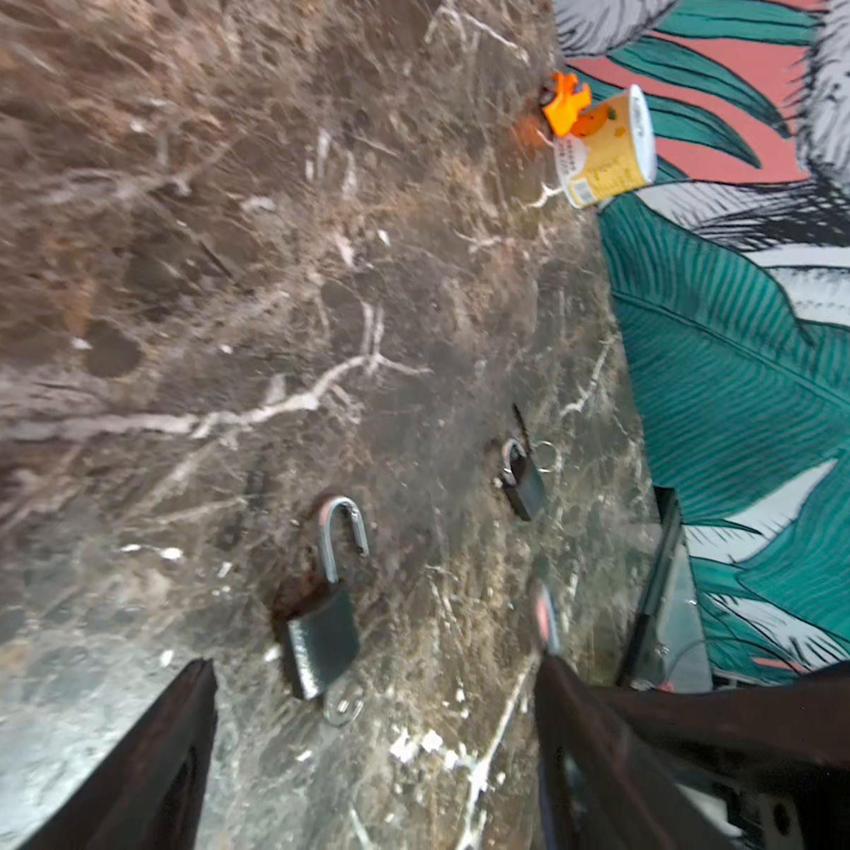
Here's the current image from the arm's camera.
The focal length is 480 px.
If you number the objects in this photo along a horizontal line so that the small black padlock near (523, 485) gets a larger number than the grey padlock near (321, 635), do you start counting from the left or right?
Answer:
left
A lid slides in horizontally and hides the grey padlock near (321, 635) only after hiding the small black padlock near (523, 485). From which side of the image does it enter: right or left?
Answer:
right
